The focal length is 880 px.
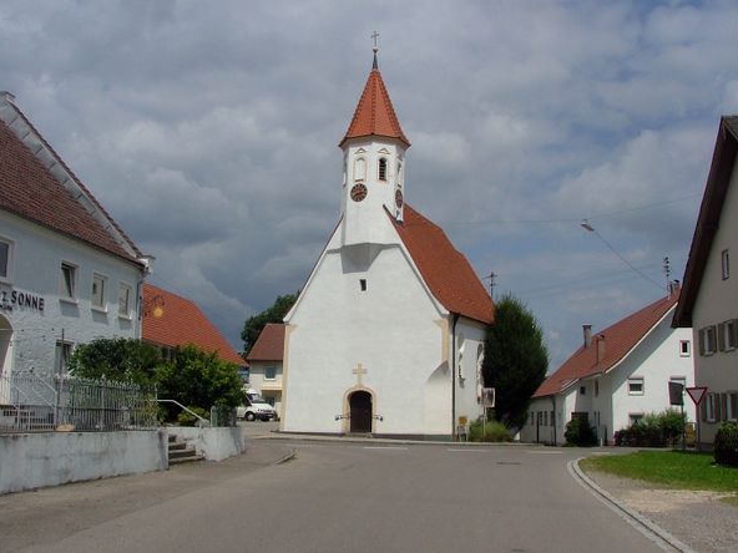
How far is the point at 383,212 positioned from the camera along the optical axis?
4690cm

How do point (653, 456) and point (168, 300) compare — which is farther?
point (168, 300)

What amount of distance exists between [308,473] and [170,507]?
7.25 metres

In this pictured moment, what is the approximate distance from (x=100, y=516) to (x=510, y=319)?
41860 millimetres

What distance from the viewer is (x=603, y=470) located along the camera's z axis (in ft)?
72.7

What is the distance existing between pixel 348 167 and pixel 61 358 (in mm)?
25761

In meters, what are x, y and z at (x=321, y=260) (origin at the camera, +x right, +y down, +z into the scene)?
(-2.63, -0.85, 48.39)

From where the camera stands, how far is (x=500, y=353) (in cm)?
5150

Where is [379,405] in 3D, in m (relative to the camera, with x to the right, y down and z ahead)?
(0.55, 6.69, 45.75)

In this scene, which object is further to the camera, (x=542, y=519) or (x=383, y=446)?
(x=383, y=446)

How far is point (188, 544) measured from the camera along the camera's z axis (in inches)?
384

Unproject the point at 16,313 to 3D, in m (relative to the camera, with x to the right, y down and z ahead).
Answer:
(-9.07, 0.95, 22.76)

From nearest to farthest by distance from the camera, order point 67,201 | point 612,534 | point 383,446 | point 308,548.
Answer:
point 308,548 → point 612,534 → point 67,201 → point 383,446

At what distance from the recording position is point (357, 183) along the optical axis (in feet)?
156

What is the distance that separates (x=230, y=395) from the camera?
24845mm

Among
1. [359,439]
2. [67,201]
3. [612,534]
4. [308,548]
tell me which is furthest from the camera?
[359,439]

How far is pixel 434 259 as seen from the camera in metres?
51.6

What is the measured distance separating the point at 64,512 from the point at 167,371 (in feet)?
39.6

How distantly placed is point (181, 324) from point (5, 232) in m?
30.6

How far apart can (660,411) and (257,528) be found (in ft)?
131

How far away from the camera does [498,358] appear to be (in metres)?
51.3

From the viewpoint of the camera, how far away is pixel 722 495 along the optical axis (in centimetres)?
1596

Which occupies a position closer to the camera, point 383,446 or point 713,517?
point 713,517
